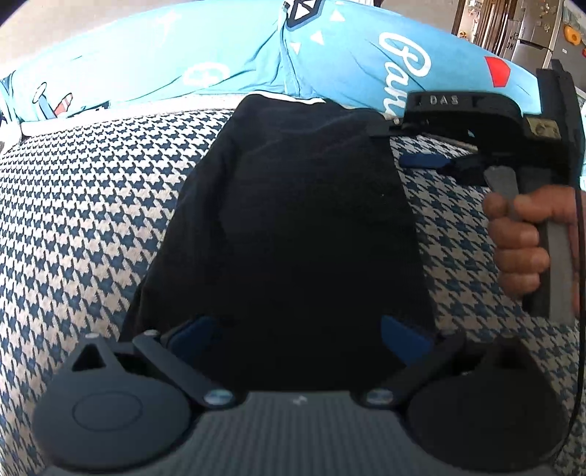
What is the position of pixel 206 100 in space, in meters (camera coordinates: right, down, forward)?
(-0.135, -0.222, 0.337)

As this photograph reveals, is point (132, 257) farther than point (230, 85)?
No

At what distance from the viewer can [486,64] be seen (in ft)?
0.928

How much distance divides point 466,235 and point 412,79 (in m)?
0.257

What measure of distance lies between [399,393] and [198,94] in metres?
0.438

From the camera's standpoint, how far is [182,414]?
5.1 cm

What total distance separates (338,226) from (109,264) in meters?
0.186

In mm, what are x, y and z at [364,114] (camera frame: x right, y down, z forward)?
(77, -163, 287)

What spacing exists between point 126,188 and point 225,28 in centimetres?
27.5

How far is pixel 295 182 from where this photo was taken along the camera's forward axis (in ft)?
0.702

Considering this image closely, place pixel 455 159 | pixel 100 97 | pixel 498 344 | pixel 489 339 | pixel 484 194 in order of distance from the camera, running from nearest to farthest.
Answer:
pixel 498 344 < pixel 489 339 < pixel 455 159 < pixel 484 194 < pixel 100 97

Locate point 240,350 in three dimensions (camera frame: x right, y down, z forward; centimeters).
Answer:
(-3.3, 5.6, 14.7)

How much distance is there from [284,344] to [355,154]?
0.180m

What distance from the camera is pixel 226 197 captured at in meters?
0.201

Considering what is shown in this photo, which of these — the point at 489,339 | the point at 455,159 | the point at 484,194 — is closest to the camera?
the point at 489,339

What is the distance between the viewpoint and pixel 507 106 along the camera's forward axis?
4.71 inches

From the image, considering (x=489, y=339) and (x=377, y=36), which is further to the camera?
(x=377, y=36)

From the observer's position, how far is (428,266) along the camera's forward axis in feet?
0.678

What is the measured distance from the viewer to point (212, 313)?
0.156 metres

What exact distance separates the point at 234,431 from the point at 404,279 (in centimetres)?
16.2

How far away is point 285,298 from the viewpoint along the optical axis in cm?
16.7

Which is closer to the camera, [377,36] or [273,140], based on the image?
[273,140]

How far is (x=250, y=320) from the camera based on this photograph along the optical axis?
0.157 m
